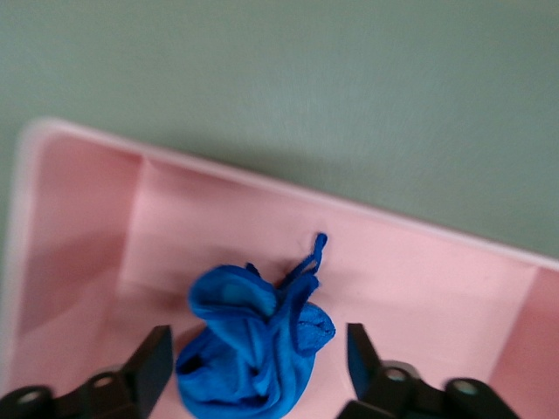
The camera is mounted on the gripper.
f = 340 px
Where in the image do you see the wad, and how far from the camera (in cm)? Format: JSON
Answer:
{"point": [255, 339], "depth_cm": 20.1}
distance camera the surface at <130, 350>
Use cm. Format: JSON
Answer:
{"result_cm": 26.2}
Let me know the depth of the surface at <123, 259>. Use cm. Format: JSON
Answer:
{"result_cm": 24.6}
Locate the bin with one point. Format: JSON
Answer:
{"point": [420, 262]}
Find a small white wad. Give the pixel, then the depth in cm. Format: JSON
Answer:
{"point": null, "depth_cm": null}
